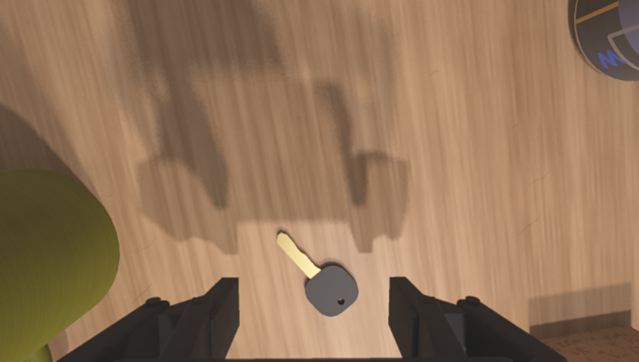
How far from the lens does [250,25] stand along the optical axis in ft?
0.505

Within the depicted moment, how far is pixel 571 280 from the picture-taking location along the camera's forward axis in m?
0.177

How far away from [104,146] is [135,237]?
5.0 cm

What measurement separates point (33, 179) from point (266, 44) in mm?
126

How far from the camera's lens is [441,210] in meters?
0.169

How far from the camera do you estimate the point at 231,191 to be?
16.5 centimetres

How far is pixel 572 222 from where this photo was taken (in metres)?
0.173

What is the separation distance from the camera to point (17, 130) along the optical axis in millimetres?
157

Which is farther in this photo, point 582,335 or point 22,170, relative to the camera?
point 582,335

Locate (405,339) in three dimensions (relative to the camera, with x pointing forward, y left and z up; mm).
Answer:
(106, -30, -54)

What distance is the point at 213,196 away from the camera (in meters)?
0.165

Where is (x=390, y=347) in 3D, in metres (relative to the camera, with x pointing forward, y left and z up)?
(0.179, -0.041, -0.096)

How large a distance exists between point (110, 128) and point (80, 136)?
0.016 metres

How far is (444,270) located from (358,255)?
50 millimetres

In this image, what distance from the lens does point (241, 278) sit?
171 mm
